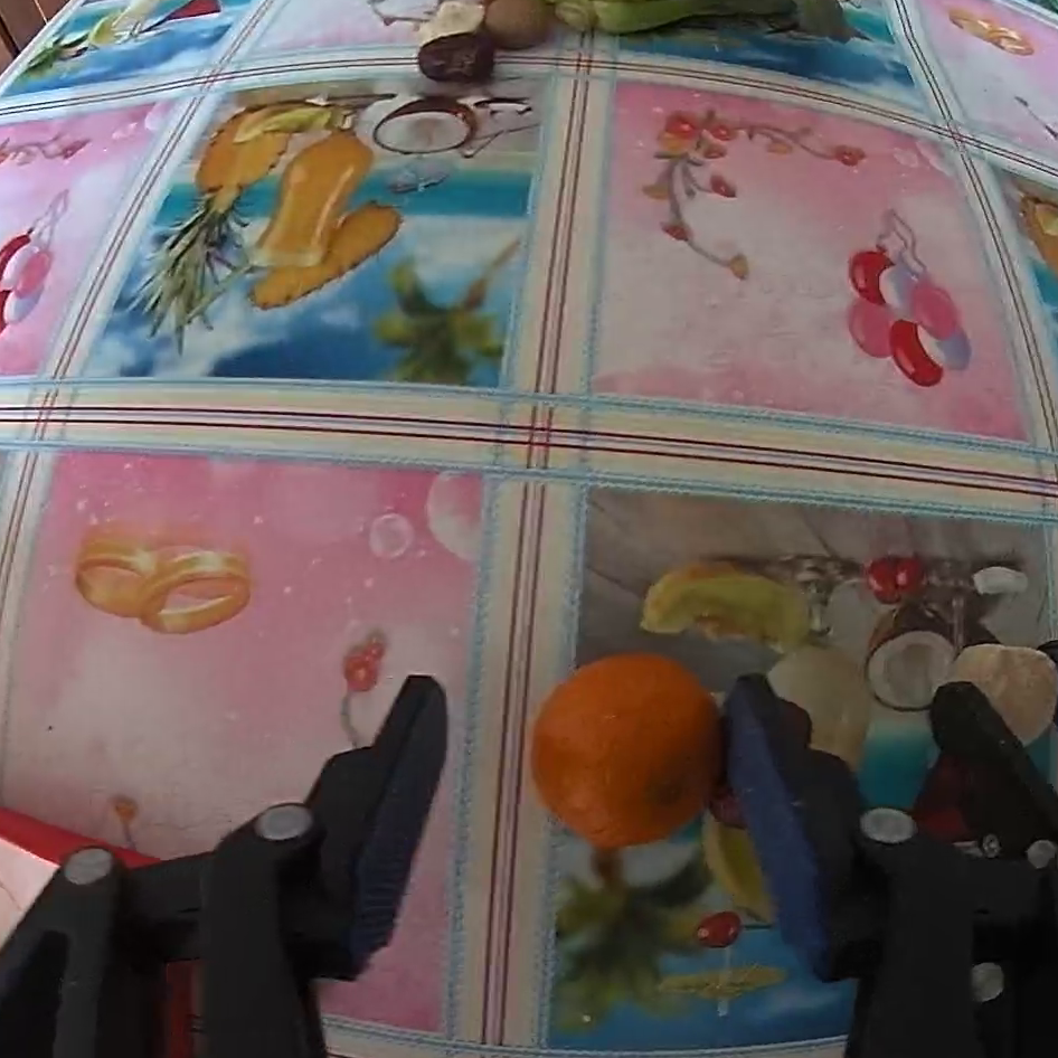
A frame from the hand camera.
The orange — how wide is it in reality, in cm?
It measures about 3.3 cm.
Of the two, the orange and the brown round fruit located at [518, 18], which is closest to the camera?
The orange is nearer.
